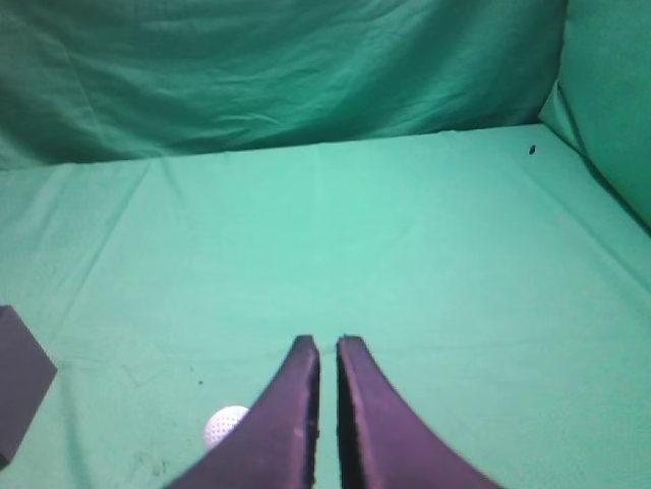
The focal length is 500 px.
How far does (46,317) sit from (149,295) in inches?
3.76

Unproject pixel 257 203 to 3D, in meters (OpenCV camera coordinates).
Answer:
(-0.082, -0.027, 0.584)

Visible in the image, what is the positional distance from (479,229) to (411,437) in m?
0.447

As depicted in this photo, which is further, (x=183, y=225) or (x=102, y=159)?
(x=102, y=159)

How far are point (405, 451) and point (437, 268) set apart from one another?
402 mm

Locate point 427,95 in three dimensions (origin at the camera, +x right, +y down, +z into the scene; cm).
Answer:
(13.4, -17.6, 67.4)

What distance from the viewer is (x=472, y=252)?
474mm

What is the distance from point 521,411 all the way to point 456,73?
17.83 inches

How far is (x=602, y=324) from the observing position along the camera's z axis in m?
0.391

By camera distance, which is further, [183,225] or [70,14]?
[70,14]

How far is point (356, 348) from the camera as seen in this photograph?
0.107 m

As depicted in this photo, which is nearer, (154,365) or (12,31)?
(154,365)

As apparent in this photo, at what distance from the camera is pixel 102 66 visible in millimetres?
655

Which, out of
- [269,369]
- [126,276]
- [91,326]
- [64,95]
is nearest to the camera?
[269,369]

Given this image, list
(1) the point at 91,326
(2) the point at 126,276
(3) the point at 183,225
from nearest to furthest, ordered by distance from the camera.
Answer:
(1) the point at 91,326 → (2) the point at 126,276 → (3) the point at 183,225

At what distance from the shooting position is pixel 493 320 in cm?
40.7

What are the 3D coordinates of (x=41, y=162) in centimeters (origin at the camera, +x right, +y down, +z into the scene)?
(-41.9, -9.3, 73.6)

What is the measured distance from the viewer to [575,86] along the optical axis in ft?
1.909

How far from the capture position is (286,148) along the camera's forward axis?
2.243 feet

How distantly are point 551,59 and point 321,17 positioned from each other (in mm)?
297

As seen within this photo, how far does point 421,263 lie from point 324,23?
0.336 metres

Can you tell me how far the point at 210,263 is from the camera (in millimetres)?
506

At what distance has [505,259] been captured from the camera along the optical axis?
46.2cm
